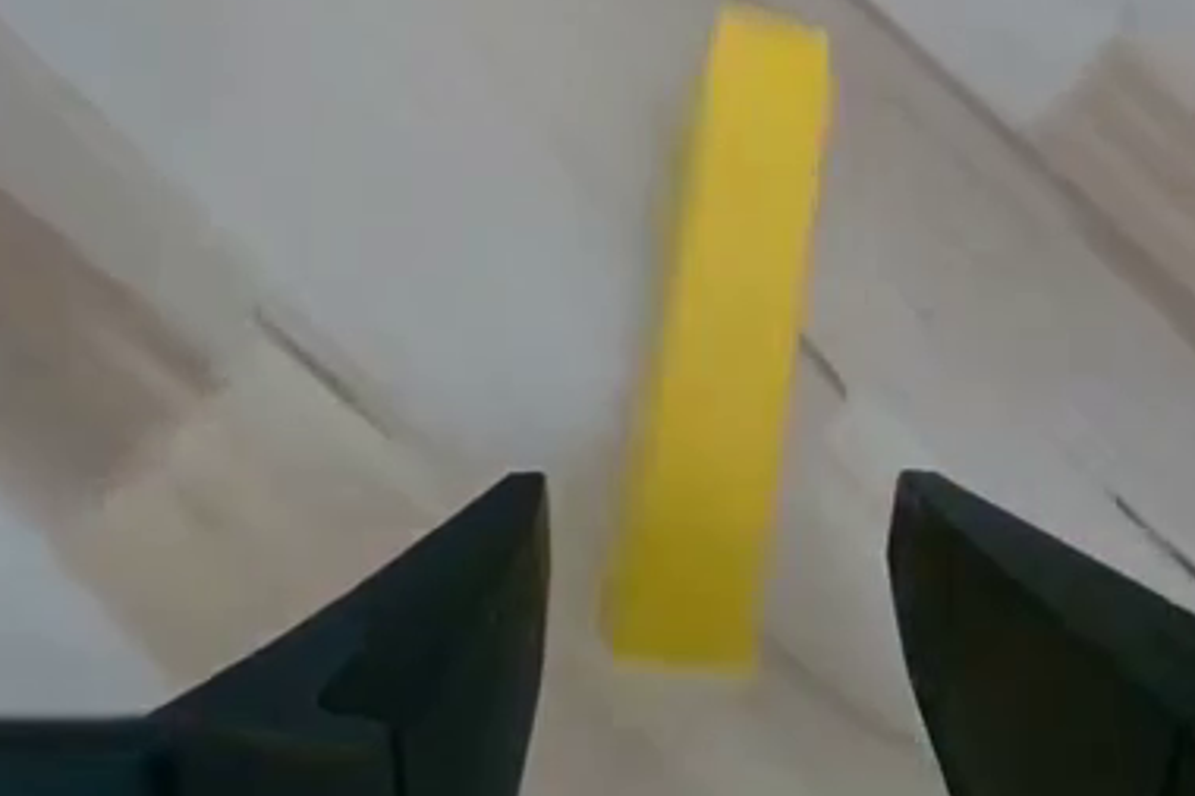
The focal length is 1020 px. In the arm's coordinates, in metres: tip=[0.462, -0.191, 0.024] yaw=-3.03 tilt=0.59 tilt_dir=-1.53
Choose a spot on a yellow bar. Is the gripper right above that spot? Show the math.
Yellow bar: at (728, 341)
Going straight down, the gripper lands at: (726, 516)
Error right in the image ≈ 0.000 m
Error up in the image ≈ 0.019 m
Image right, in the arm's axes = (cos(yaw), sin(yaw)) = (cos(-3.03), sin(-3.03)) = (-0.994, -0.111)
Image up, in the arm's axes = (-sin(yaw), cos(yaw)) = (0.111, -0.994)
Move = error right × image right + error up × image up = 0.000 × (-0.994, -0.111) + 0.019 × (0.111, -0.994) = (0.002, -0.019) m
Target = tip + move = (0.462, -0.191) + (0.002, -0.019) = (0.464, -0.210) m
Length of the move = √(0.002² + (-0.019)²) = 0.019 m
Lined up (within 0.02 m)? 0.019 < 0.02, so yes
